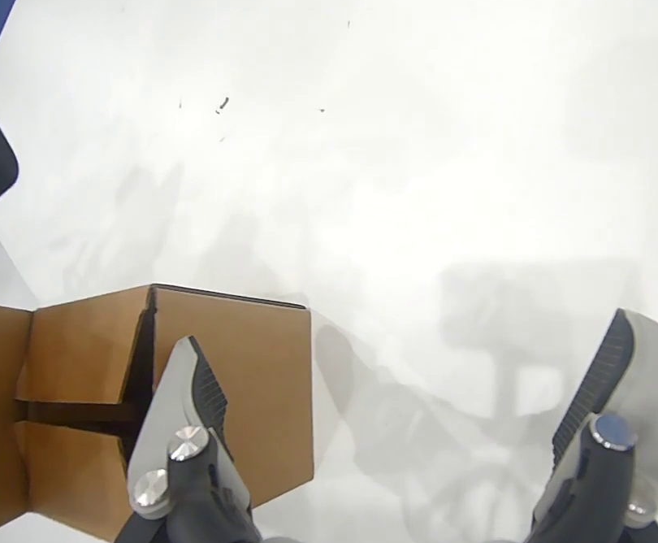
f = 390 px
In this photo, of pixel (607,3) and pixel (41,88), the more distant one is pixel (41,88).
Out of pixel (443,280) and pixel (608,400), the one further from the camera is pixel (443,280).
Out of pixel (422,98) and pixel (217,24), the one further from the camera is pixel (217,24).
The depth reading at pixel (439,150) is 17 cm.
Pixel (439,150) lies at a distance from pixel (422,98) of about 3 cm.
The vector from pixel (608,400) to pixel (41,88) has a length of 53 cm.
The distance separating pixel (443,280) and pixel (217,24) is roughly 24 cm.
